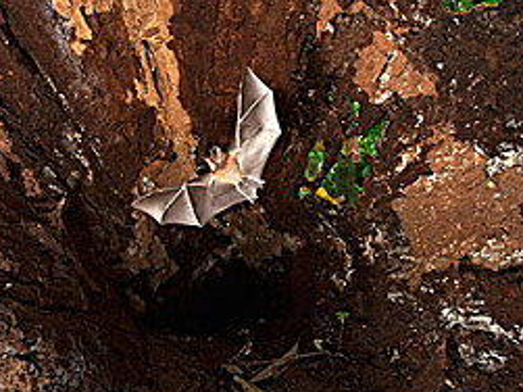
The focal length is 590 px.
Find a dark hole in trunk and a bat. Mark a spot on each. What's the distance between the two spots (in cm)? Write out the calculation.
Dark hole in trunk: pixel (219, 301), depth: about 131.4 cm
Bat: pixel (223, 165), depth: about 102.4 cm
Difference in the image plane: about 29.5 cm
Depth difference = 131.4 - 102.4 = 29.0 cm
Total distance = sqrt(difference in the image plane^2 + depth difference^2) = sqrt(29.5^2 + 29.0^2) = 41.4 cm
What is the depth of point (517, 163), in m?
0.76
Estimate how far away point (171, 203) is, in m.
1.04
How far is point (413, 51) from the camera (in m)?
0.80
